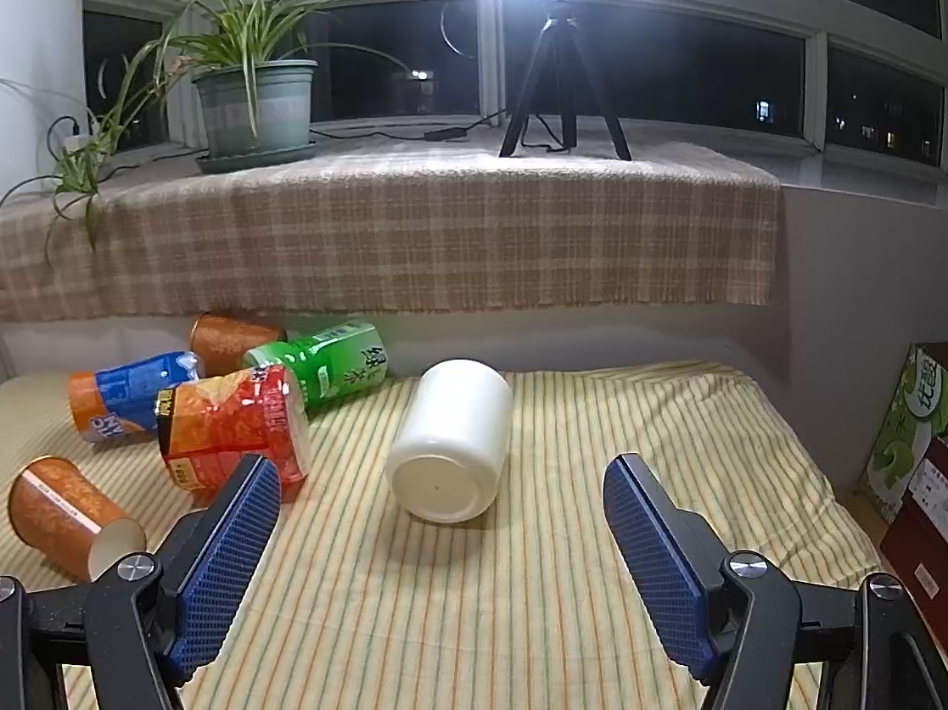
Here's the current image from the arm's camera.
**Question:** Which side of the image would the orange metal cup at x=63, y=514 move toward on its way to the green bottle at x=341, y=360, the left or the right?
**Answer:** right

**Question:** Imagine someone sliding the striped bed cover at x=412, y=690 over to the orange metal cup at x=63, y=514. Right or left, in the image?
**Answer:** left

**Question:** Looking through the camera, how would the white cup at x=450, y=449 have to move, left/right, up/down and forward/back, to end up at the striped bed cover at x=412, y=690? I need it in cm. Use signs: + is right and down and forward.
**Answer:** -1.9, 10.6, -8.3

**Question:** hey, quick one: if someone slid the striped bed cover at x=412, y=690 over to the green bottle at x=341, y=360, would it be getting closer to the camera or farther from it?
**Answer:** farther

